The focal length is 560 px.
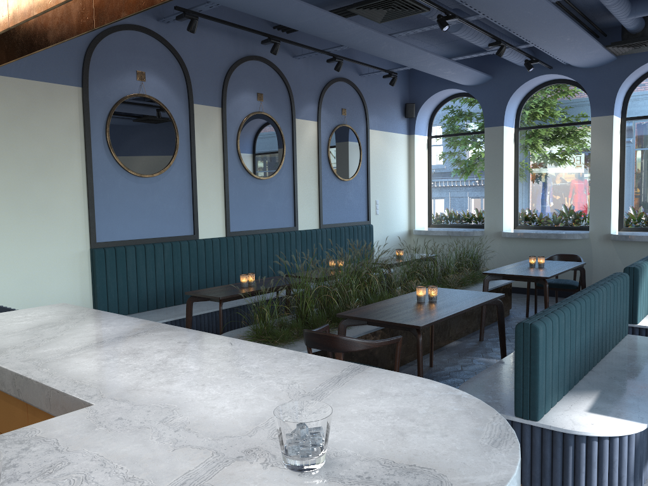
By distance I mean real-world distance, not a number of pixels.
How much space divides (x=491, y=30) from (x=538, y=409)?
19.1 ft

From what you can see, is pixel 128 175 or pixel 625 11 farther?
pixel 625 11

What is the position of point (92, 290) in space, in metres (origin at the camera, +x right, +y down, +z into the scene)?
(-2.25, 0.46, 5.46)

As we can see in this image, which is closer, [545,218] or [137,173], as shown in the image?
[137,173]

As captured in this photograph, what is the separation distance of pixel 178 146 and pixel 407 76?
5224 millimetres

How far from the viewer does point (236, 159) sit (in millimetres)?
6856

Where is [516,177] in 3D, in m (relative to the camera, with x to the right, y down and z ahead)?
(3.21, -1.09, 9.37)

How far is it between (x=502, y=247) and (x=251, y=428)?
8.48 m

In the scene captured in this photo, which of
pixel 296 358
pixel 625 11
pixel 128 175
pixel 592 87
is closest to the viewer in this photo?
pixel 296 358

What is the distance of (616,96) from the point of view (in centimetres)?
793

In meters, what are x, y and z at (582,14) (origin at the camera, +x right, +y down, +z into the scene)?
(3.20, -2.83, 6.94)

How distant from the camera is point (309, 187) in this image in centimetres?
794

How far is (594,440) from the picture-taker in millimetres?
2715

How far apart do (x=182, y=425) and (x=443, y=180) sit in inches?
372

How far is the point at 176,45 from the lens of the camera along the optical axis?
611cm

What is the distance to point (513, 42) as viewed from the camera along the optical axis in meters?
7.87

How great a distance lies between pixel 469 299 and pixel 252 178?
11.6 ft

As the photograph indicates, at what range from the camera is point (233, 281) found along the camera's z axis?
6.77 m

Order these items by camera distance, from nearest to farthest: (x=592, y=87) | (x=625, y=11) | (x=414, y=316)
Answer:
1. (x=414, y=316)
2. (x=625, y=11)
3. (x=592, y=87)

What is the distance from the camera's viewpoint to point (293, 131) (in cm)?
760

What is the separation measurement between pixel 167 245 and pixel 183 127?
4.35 ft

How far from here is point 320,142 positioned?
8059mm

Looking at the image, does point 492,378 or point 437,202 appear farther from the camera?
point 437,202
